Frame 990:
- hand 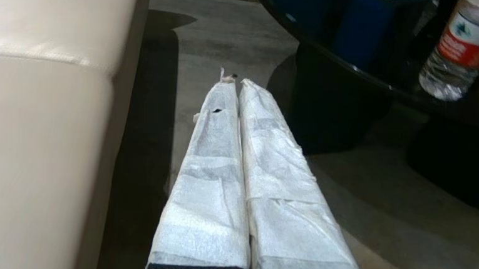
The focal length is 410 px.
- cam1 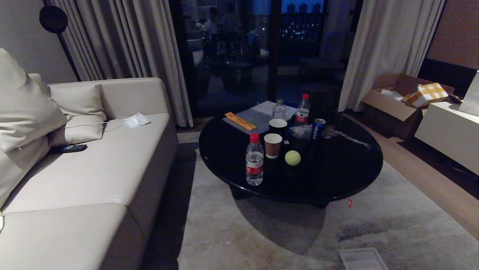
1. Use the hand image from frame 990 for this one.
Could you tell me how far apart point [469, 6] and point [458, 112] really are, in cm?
15.1 cm
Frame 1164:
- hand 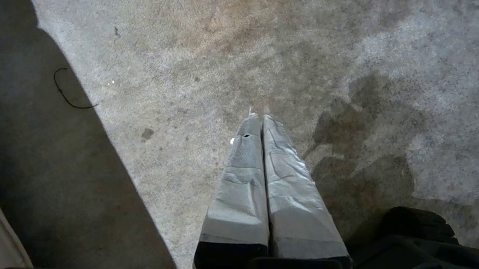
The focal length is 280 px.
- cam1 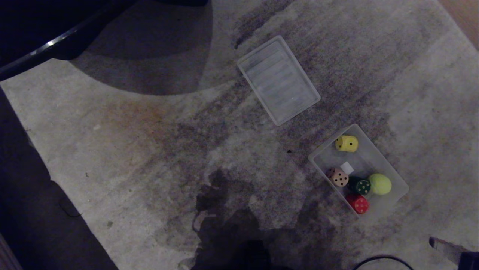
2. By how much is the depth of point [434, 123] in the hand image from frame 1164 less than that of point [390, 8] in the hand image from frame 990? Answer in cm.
33.6 cm
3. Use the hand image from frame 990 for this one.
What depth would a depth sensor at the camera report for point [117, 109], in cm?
58.0 cm
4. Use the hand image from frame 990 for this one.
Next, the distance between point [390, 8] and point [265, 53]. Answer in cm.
65.8 cm
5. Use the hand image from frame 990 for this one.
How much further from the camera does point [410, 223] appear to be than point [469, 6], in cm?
48.0 cm
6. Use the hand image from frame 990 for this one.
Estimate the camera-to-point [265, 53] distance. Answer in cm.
149.5 cm
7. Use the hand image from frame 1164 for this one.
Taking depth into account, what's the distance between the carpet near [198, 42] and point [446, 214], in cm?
58.8 cm
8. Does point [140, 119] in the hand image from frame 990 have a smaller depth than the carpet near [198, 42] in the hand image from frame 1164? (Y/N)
N
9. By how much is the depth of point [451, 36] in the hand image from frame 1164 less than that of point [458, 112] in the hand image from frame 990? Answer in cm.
9.9 cm
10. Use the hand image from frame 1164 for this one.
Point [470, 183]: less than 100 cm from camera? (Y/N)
Y
